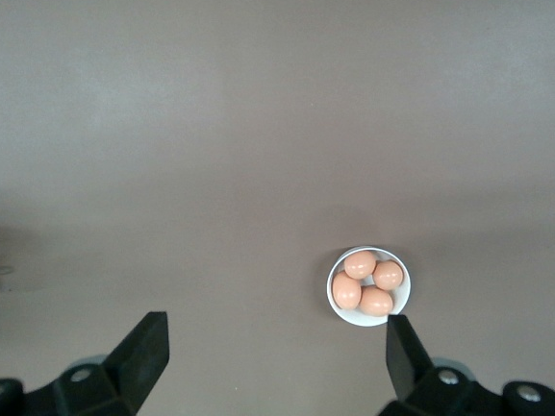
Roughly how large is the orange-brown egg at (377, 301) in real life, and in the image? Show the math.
True size ≈ 4.6 cm
Opposite edges: (361, 298), (393, 305)
Size in the image = √((393 − 361)² + (305 − 298)²) = 33 px
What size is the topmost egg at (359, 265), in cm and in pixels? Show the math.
True size ≈ 4.5 cm
Opposite edges: (343, 265), (375, 265)
Size in the image = 375 − 343 = 32 px
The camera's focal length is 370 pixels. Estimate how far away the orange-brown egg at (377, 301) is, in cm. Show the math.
Depth = focal length × true size / size in the image = 370 × 4.6 / 33 = 51.6 cm
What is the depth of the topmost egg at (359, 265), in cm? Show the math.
Depth = focal length × true size / size in the image = 370 × 4.5 / 32 = 52.0 cm
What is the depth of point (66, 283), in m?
0.575
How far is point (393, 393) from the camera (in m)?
0.602
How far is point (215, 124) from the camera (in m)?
0.537
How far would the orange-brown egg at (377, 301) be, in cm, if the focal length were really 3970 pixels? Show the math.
Depth = focal length × true size / size in the image = 3970 × 4.6 / 33 = 553.4 cm
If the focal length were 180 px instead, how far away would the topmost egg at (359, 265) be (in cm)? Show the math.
Depth = focal length × true size / size in the image = 180 × 4.5 / 32 = 25.3 cm
